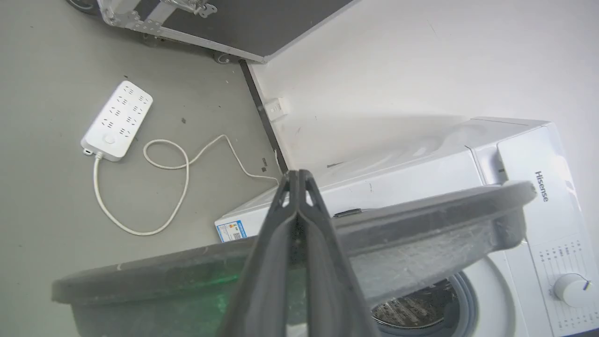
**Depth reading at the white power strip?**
0.614 meters

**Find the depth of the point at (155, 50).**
0.834 meters

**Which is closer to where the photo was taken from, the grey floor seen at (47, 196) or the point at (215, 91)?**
the grey floor seen at (47, 196)

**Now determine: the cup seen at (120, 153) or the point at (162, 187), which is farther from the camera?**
not in view

